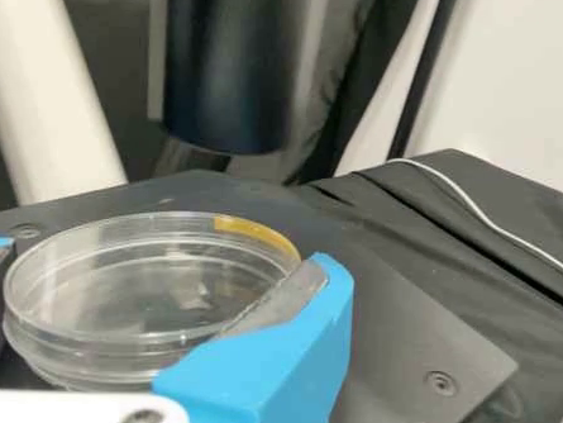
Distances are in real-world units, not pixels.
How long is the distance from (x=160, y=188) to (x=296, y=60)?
145 mm

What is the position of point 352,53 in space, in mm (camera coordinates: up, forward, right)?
(277, 1001, 125)

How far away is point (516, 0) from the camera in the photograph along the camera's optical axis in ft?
2.631

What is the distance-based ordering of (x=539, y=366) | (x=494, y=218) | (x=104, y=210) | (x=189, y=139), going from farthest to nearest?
(x=494, y=218) → (x=539, y=366) → (x=104, y=210) → (x=189, y=139)

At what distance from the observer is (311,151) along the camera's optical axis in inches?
43.97

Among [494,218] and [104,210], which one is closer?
[104,210]

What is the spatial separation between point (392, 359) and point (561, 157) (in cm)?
70.6

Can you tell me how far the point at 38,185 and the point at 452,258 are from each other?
471mm

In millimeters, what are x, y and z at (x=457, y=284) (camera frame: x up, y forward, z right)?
(-77, 589, 185)

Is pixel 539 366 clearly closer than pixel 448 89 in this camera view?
Yes

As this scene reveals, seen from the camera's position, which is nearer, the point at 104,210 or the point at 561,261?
the point at 104,210

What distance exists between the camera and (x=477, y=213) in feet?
2.363

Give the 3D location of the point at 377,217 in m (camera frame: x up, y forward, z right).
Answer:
(-0.007, 0.676, 0.115)

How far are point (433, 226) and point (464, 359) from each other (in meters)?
0.478

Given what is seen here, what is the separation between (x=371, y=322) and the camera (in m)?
0.229

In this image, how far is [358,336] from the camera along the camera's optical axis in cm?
22.1

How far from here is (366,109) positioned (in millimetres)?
1010

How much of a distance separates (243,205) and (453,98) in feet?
2.345

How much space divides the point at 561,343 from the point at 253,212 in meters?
0.403

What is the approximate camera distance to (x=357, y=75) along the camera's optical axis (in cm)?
99.6

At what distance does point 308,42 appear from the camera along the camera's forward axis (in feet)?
0.509

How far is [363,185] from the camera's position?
2.424 ft

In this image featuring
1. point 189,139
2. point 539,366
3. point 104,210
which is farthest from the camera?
point 539,366
